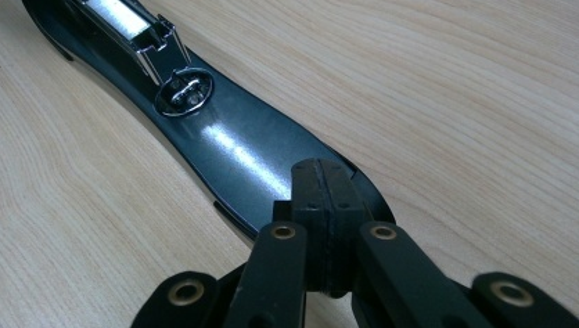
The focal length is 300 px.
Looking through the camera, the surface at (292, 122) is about 132 mm away.
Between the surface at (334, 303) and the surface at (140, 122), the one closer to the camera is the surface at (334, 303).
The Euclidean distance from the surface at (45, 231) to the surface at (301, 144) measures 118 mm.
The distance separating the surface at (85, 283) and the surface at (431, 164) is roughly 155 mm.
